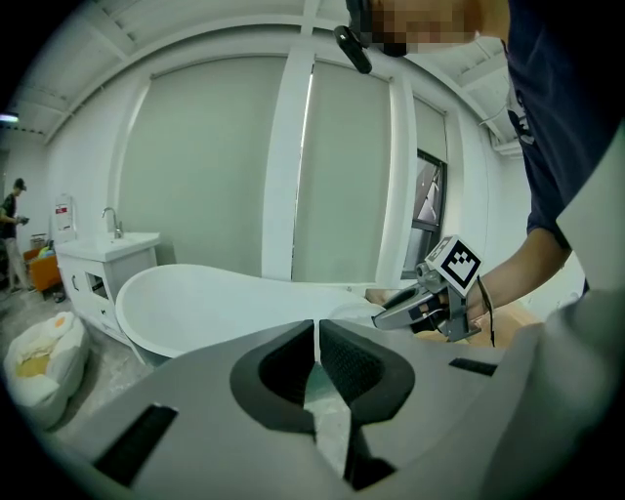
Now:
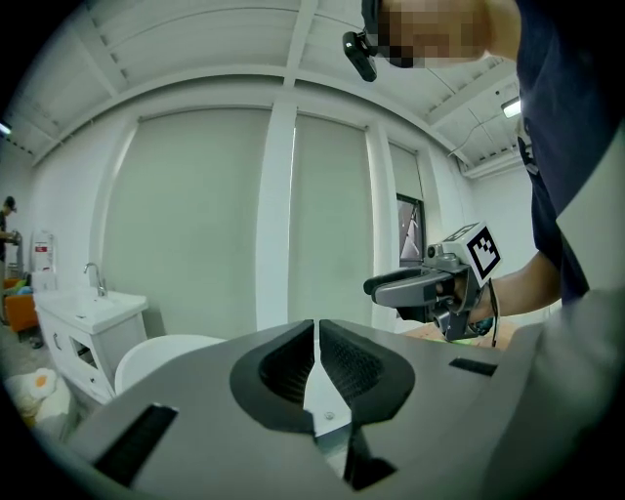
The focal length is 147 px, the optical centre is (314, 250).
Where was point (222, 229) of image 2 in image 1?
[235, 170]
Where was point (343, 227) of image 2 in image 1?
[357, 175]
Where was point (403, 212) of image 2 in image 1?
[425, 172]
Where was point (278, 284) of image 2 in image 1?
[286, 223]
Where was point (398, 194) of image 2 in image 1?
[421, 152]
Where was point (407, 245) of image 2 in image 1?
[425, 208]
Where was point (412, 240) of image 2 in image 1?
[431, 204]
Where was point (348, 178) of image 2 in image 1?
[366, 127]
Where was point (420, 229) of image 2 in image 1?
[440, 193]
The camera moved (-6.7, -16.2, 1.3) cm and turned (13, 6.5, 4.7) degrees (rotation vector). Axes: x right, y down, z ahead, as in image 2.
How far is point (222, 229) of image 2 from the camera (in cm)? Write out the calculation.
Match in image 1: (235, 170)
Lens distortion: too large to triangulate
Estimated depth: about 93.7 cm
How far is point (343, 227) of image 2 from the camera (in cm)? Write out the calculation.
Match in image 1: (357, 175)
Lens distortion: too large to triangulate
Estimated depth: about 120.7 cm
